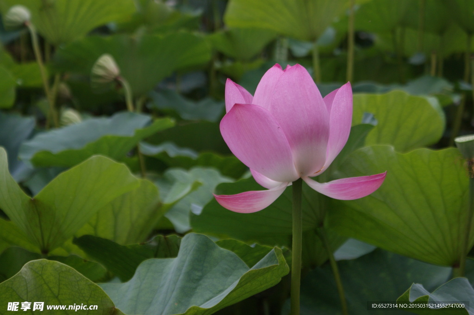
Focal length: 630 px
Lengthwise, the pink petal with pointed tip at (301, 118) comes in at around 5.0 inches.
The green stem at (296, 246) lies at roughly 31.0 inches from the camera.
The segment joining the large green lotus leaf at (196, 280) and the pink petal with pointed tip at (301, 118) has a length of 11.1 inches.
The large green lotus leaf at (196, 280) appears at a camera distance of 33.9 inches.
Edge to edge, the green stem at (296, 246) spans 0.4 inches.
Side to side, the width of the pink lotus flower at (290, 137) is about 8.3 inches.
